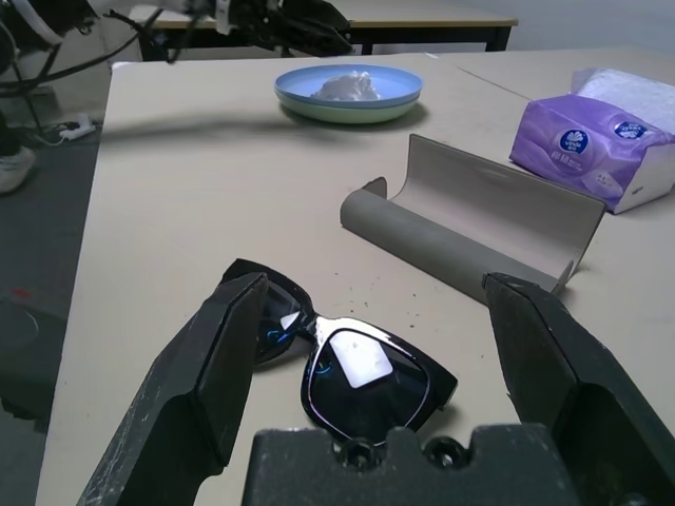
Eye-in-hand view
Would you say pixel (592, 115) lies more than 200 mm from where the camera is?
yes
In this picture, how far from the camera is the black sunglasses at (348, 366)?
The range from the camera to the black sunglasses at (348, 366) is 188 mm.
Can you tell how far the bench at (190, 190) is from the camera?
The distance between the lens and the bench at (190, 190) is 337 mm.
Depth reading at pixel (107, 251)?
The picture puts pixel (107, 251) at a depth of 264 mm.
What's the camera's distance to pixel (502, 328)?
The camera sees pixel (502, 328) at a depth of 109 mm.
